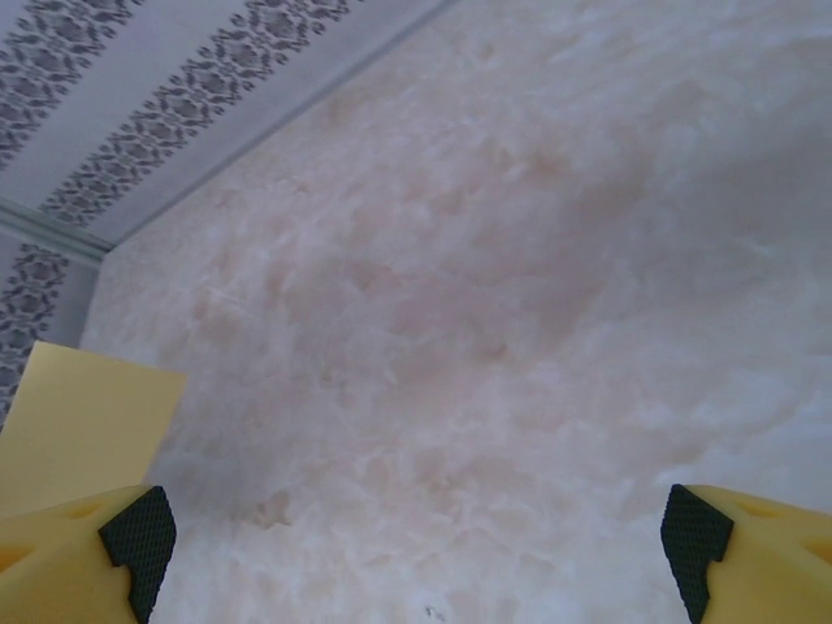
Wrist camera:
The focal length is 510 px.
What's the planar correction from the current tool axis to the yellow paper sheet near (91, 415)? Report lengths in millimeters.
Left: 188 millimeters / down: 106 millimeters.
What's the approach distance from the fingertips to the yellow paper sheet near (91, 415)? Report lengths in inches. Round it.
Roughly 7 inches.
